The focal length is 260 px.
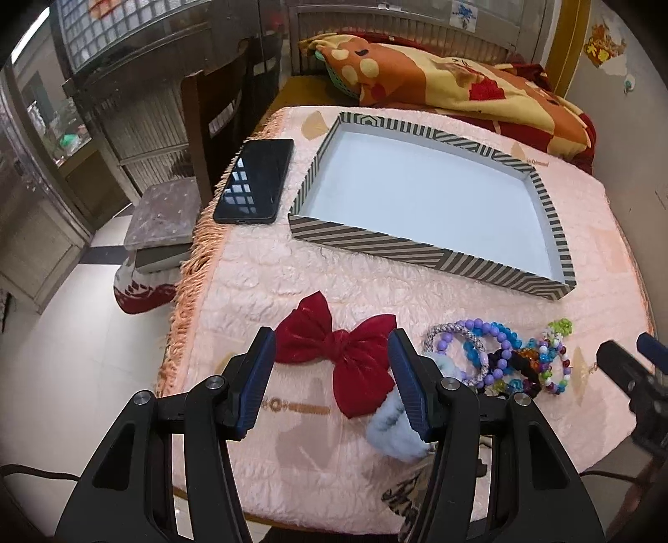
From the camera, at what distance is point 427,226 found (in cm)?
26.5

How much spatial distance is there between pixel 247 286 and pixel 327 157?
0.197 m

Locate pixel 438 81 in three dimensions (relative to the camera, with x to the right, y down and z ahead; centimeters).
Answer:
(17.8, -31.7, 31.1)

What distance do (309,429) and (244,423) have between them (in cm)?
12.5

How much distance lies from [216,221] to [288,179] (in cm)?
10.2

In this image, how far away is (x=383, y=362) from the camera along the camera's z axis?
183 millimetres

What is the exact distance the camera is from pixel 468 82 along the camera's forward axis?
0.319 metres

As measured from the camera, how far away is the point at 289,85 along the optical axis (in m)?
0.492

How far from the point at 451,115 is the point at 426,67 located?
10.0 centimetres

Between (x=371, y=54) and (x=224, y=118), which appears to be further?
(x=224, y=118)

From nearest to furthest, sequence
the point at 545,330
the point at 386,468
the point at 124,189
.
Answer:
the point at 386,468, the point at 545,330, the point at 124,189

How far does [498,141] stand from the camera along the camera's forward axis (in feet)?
1.138

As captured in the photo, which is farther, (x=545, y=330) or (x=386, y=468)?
(x=545, y=330)

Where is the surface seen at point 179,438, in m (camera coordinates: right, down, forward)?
(-0.132, 0.144, 0.161)

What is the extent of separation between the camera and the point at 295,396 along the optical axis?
0.601 feet

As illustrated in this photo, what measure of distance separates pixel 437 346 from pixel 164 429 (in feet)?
0.668

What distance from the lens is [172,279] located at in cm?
68.3

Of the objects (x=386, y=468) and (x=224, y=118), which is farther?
(x=224, y=118)

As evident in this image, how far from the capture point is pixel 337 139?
338 millimetres

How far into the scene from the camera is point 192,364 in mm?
191

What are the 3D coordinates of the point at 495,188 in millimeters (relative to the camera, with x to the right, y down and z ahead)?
(240, -124, 305)

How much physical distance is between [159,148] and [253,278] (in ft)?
3.001

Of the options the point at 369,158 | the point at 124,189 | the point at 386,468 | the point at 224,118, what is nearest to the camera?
the point at 386,468
